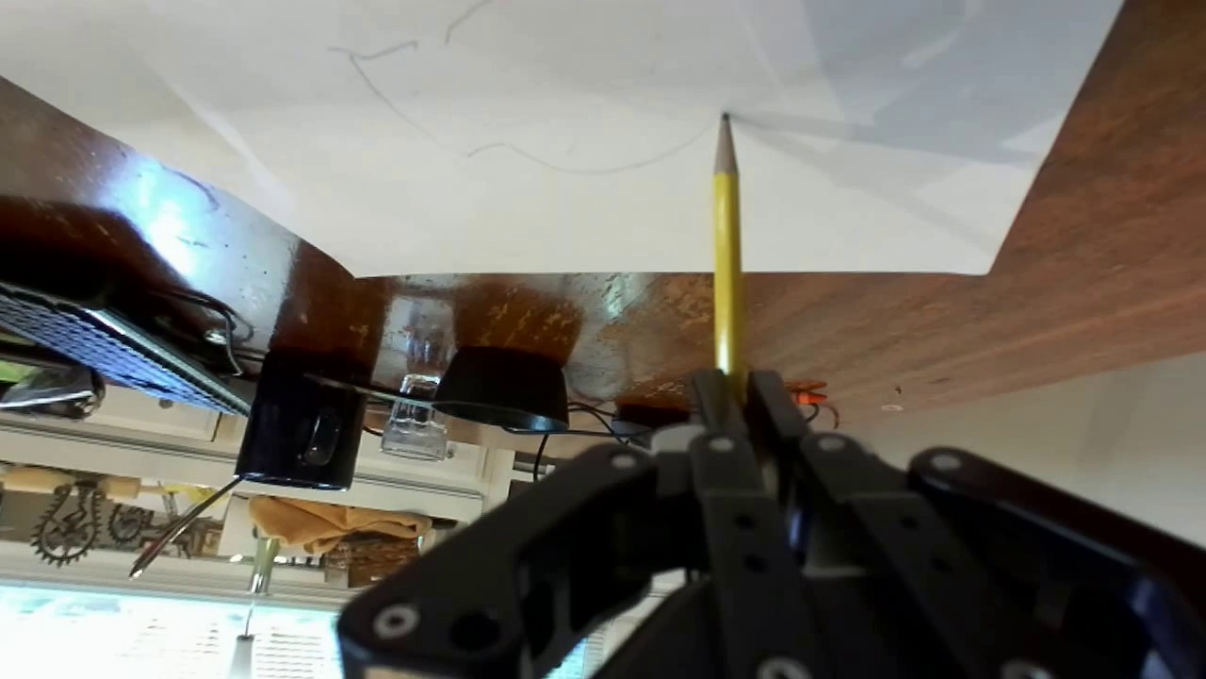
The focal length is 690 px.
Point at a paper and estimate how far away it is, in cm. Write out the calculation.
Location: (458, 135)
Opposite edges: (118, 138), (1053, 138)
Span in the image = 1053 - 118 = 935 px
Actual span ≈ 28.1 cm
Distance = focal length × actual span / span in the image = 690 × 28.1 / 935 = 20.7 cm
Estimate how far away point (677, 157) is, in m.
0.20
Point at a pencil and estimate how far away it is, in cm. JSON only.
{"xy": [726, 208], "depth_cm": 16.7}
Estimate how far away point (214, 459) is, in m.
1.70
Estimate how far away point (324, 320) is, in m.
0.41
